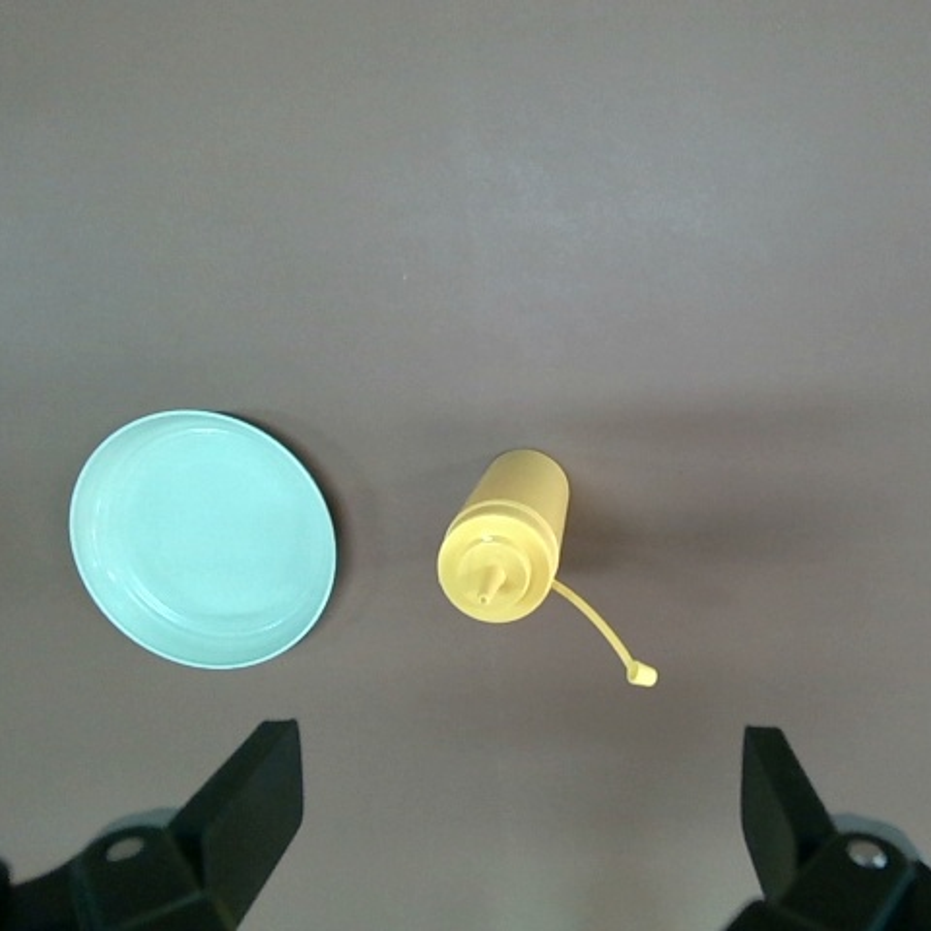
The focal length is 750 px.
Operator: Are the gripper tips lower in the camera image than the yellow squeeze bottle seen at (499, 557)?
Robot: Yes.
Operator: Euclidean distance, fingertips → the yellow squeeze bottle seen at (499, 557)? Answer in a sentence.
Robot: The Euclidean distance from the gripper fingertips to the yellow squeeze bottle seen at (499, 557) is 9 inches.
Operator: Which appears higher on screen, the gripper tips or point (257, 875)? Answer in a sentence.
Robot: In the image, the gripper tips appear higher than point (257, 875).
